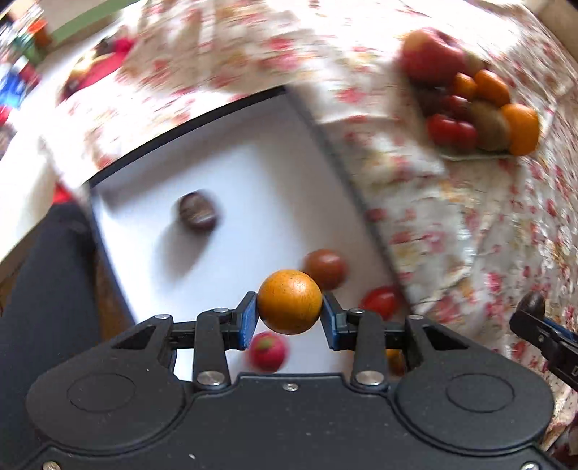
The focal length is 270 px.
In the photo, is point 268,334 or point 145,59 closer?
point 268,334

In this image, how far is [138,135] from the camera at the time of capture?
0.812 ft

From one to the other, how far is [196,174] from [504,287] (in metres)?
0.346

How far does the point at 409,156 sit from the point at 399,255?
0.094m

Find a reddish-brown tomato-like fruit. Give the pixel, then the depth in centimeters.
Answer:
[324, 269], 21.3 centimeters

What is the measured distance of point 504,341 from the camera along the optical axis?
21.3 cm

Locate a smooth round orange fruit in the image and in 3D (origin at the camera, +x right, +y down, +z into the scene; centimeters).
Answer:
[289,307], at (-0.1, 3.4, 12.7)

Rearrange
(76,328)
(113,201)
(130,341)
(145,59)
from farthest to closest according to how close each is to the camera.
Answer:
(145,59) → (113,201) → (76,328) → (130,341)

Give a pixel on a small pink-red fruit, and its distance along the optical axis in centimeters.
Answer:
[268,351], 19.4 centimeters

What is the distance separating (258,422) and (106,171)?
240 mm

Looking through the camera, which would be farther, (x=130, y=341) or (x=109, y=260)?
(x=109, y=260)

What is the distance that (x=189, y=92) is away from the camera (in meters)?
0.298

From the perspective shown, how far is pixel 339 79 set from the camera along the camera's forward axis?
0.243 meters

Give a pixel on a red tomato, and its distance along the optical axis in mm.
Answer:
(381, 302), 215 mm

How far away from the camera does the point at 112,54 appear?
0.351 m

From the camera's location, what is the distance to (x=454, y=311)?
0.212 meters

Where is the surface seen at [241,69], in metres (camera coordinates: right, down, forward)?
(-0.059, -0.196, 0.270)

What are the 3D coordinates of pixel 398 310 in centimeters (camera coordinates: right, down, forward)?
(9.5, 6.7, 22.1)

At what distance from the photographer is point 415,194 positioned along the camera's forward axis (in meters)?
0.229

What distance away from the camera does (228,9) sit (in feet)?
0.883

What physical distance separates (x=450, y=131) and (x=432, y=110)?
0.028 m

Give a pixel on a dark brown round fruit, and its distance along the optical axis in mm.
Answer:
(198, 216), 209 mm
